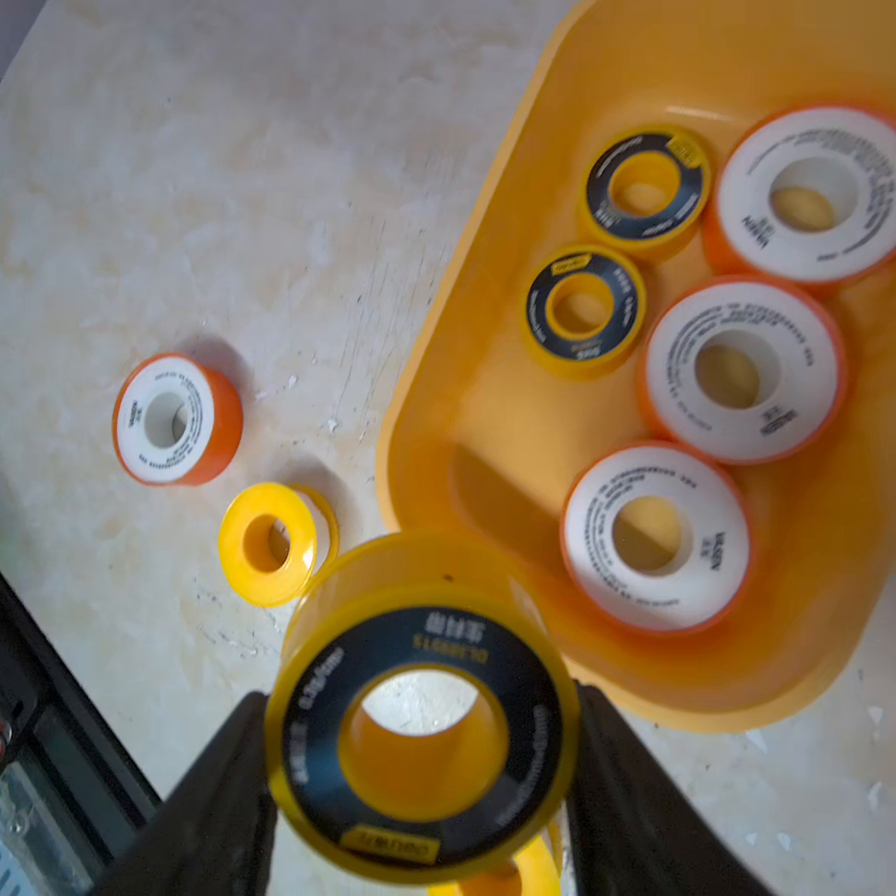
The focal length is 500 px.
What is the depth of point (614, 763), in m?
0.070
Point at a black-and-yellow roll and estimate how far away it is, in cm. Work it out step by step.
Position in the image: (417, 810)
Opposite edges: (267, 708), (577, 708)
Size in pixels = 577 − 267 = 310 px
Actual size ≈ 5.0 cm
Distance from the camera = focal length × actual size ÷ size in pixels = 500 × 5.0 ÷ 310 = 8.1 cm
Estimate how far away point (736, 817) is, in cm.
20.5
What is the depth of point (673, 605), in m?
0.199
